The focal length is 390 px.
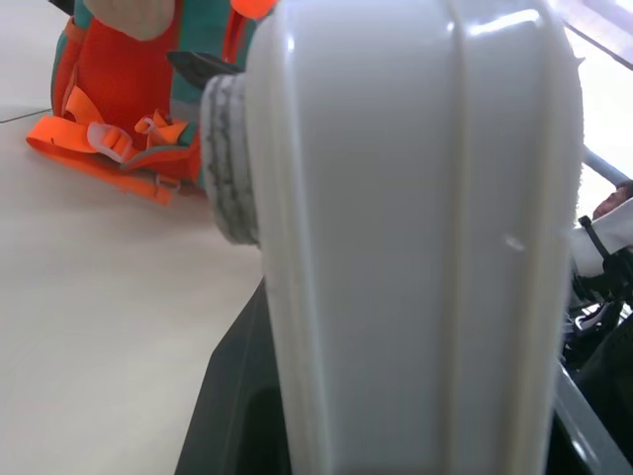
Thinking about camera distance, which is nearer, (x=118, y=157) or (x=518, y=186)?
(x=518, y=186)

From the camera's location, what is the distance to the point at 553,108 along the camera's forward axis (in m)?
0.055

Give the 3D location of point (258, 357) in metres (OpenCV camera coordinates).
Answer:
(-0.010, 0.020, 0.064)

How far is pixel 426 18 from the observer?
0.057 metres

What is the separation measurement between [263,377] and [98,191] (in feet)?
1.180

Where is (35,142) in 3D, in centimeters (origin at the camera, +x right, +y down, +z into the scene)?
(-25.3, -8.7, 34.6)

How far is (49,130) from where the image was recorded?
35.7cm

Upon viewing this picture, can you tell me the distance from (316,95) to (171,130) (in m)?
0.365

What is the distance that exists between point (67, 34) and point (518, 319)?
0.449 m

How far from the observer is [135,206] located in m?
0.369

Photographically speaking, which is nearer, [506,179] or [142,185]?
[506,179]

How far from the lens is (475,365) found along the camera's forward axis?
6.4 centimetres

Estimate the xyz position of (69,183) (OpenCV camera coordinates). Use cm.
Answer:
(-22.2, -5.0, 34.7)

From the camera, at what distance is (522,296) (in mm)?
61

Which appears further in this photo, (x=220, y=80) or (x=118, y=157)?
(x=118, y=157)

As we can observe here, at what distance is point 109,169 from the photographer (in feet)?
1.234

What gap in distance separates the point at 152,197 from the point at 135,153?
4.8 centimetres

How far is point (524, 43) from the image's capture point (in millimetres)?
55

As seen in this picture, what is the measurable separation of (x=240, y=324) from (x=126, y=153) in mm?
372

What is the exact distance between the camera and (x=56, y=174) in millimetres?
345

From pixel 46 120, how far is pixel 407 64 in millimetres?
413
